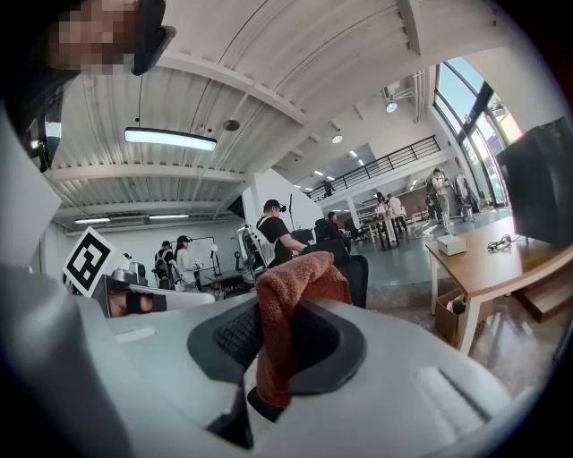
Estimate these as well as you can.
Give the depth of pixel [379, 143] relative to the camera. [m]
About 5.245 m.
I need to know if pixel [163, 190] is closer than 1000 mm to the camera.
Nope.
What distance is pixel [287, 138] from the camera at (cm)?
About 205.7 cm.
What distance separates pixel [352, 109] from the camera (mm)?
About 4955 mm.
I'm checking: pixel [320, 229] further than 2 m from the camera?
Yep.
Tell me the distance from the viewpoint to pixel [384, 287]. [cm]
About 138.7 cm.
